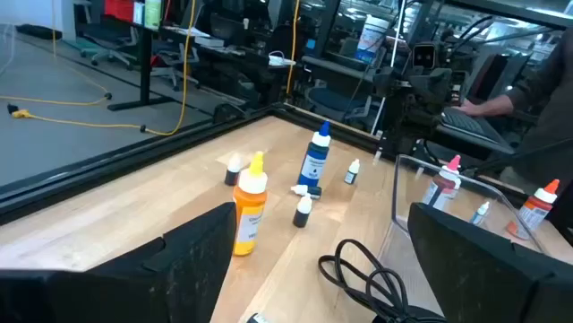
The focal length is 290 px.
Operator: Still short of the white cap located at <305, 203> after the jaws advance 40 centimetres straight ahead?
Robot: No.
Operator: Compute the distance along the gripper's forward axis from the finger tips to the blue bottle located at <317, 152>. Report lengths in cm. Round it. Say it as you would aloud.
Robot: Thirty-three centimetres.
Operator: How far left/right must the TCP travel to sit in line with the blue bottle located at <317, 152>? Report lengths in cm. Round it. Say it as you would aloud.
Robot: Three centimetres to the right.
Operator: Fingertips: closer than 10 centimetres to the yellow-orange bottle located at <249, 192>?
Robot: No.
